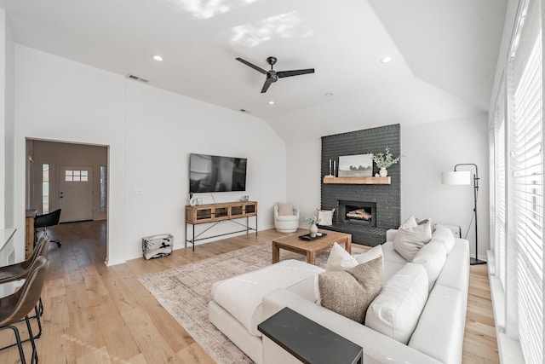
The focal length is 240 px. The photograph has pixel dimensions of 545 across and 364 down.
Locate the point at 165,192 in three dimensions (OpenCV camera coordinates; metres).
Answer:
(-2.02, 0.19, 4.46)

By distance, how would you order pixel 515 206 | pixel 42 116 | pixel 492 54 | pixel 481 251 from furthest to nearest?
1. pixel 481 251
2. pixel 42 116
3. pixel 492 54
4. pixel 515 206

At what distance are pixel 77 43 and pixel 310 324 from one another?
13.1ft

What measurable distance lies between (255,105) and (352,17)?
118 inches

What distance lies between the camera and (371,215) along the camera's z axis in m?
5.33

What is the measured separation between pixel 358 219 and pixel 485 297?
298 cm

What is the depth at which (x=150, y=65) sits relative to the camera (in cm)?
346

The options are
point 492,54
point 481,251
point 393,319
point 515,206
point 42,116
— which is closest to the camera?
point 393,319

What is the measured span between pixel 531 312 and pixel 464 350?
3.75ft

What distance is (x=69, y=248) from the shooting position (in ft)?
14.9

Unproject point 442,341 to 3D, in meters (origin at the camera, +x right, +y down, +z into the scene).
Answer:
(0.76, 0.71, 1.05)

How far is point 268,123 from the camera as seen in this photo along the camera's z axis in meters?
6.41

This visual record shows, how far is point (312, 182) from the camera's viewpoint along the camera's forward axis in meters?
6.44

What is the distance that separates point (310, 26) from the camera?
2.51 meters

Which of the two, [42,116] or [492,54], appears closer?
[492,54]

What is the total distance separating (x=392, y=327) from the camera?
111cm

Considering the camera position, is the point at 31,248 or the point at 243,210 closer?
the point at 31,248

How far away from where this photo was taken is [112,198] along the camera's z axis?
378 centimetres

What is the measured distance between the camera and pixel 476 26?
1833 mm

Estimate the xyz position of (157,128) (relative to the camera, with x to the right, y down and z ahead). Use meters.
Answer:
(-2.11, -0.99, 4.34)

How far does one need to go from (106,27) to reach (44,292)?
3126 millimetres

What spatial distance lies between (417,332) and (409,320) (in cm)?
7

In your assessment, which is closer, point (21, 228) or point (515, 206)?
point (515, 206)
